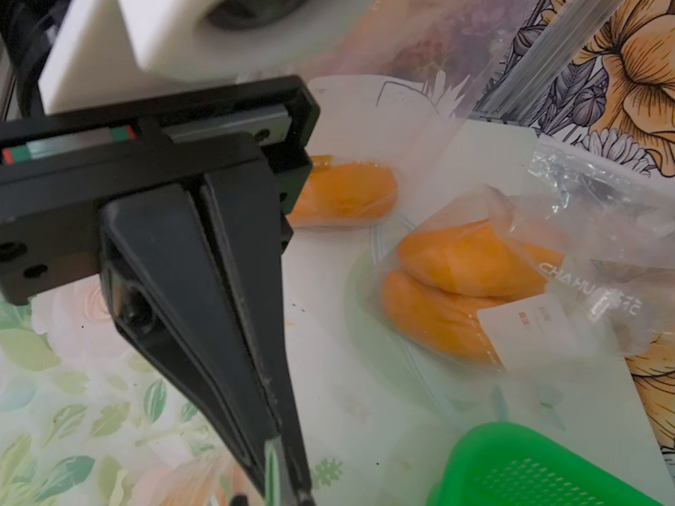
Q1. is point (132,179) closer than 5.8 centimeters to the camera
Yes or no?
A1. no

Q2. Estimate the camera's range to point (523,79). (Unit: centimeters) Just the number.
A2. 68.8

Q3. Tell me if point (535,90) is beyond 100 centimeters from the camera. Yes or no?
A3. no

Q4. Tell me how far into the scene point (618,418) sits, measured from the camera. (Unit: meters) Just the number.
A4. 0.535

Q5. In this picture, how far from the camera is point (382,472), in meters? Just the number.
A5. 0.418

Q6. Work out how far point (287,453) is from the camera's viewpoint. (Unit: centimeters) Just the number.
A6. 10.6

